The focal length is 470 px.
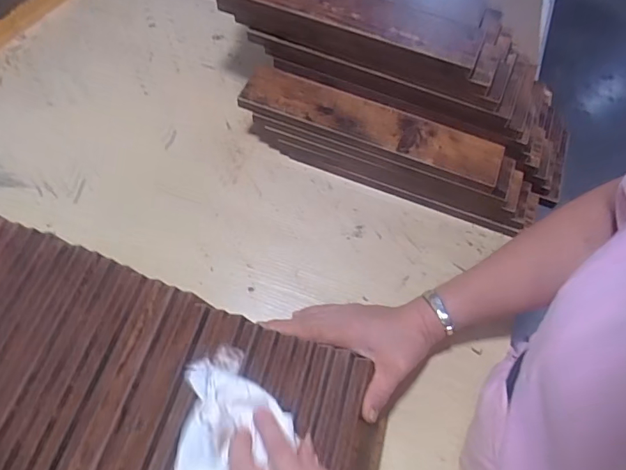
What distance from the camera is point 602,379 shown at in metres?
0.255

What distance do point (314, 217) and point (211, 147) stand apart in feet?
0.549

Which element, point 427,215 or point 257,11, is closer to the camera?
point 257,11

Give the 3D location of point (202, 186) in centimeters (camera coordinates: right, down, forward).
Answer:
(-13.7, -6.0, 58.4)

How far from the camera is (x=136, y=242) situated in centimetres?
55.6

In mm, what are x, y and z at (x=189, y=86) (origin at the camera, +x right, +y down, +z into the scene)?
(-177, -212, 673)

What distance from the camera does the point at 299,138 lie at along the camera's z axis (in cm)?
57.5

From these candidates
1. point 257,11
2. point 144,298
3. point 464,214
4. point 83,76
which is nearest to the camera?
point 144,298

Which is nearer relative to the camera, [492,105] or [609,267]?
[609,267]

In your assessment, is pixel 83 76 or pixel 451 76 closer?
pixel 451 76

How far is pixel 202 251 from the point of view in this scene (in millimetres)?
546

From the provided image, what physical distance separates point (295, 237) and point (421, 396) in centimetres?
22.8

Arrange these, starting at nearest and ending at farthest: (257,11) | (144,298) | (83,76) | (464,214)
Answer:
(144,298) < (257,11) < (464,214) < (83,76)

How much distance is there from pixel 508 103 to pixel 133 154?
45.7cm

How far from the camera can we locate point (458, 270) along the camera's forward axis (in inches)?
21.95

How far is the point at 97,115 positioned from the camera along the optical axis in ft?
2.091

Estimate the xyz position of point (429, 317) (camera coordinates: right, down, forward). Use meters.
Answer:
(0.114, 0.081, 0.460)

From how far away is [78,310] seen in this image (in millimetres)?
447

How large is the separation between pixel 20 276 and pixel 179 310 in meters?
0.165

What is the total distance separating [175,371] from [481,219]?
388mm

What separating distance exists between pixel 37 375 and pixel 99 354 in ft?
0.174

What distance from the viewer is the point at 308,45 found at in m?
0.531

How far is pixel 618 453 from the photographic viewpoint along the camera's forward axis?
0.231m
